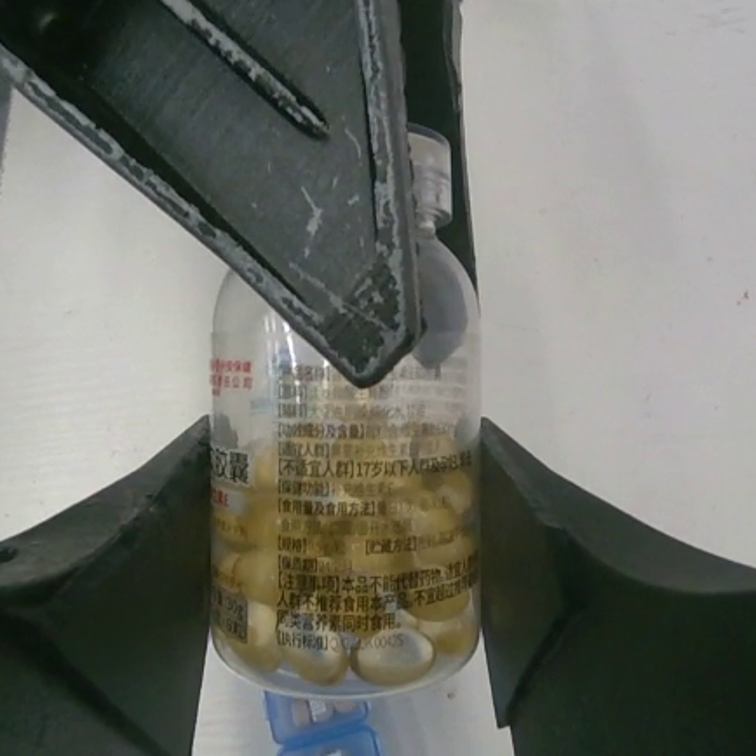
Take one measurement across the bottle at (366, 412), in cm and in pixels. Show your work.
True span: about 4.7 cm
Endpoints: (213, 412), (478, 412)
Span in pixels = 478 - 213 = 265 px
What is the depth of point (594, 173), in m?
0.403
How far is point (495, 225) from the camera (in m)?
0.383
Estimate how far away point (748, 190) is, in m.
0.405
